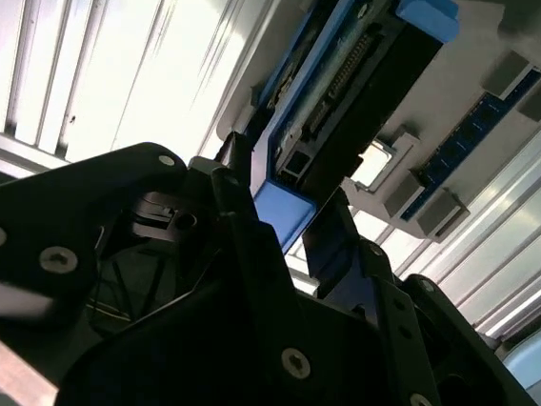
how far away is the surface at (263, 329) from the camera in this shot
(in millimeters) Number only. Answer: 68
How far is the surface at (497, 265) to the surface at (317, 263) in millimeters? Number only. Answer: 310
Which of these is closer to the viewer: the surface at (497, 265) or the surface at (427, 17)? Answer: surface at (427, 17)
